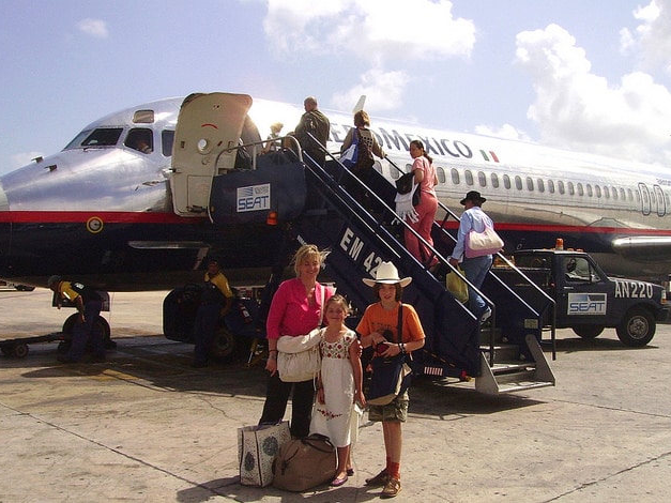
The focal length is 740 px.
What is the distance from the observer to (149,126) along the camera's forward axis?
11.2m

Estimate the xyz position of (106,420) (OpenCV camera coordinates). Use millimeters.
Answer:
(-2223, 1636, 7153)

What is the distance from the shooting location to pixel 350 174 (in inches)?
381

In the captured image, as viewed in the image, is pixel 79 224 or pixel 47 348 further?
pixel 47 348

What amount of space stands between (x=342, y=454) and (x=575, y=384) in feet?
17.3

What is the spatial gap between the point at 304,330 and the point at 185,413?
2650mm

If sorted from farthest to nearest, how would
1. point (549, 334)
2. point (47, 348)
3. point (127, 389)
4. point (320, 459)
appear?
point (549, 334) > point (47, 348) > point (127, 389) > point (320, 459)

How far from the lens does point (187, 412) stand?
7.59m

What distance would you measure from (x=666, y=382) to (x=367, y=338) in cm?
610

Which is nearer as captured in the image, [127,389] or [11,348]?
[127,389]

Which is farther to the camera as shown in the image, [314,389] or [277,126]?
[277,126]

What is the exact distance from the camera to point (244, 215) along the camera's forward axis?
993 centimetres

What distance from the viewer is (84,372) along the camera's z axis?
10224 mm

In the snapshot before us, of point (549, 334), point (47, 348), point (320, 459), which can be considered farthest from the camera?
point (549, 334)

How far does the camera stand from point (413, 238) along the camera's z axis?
918 centimetres

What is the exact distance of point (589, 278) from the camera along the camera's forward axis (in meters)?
13.3

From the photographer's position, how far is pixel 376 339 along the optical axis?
17.6 feet

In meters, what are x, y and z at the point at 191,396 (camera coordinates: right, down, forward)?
(-1.67, 1.68, 8.53)

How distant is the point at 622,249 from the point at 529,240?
12.0ft

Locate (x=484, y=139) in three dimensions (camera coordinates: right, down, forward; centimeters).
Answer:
(322, -242, 1589)

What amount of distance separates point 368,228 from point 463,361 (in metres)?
2.02

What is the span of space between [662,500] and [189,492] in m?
3.21

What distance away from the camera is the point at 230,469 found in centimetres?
561
